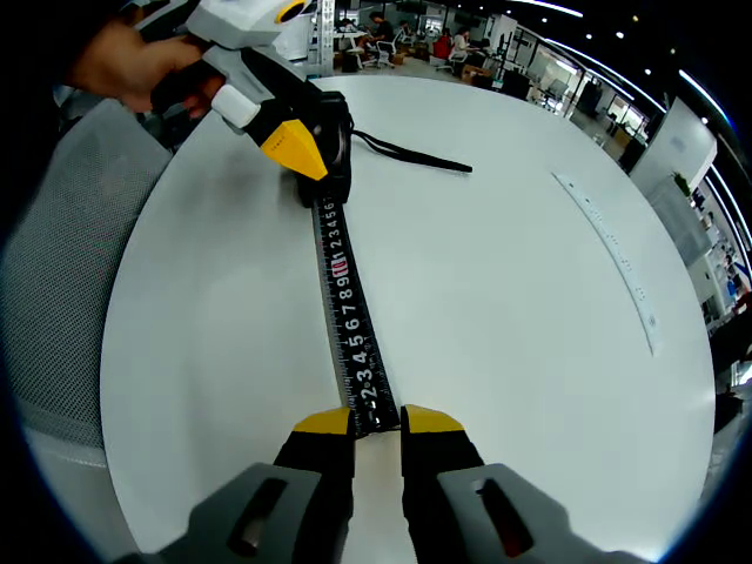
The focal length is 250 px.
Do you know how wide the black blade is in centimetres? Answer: Roughly 2.6 centimeters.
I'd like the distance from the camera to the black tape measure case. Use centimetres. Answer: Roughly 14.5 centimeters.
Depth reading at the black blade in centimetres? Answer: Roughly 14.0 centimeters.
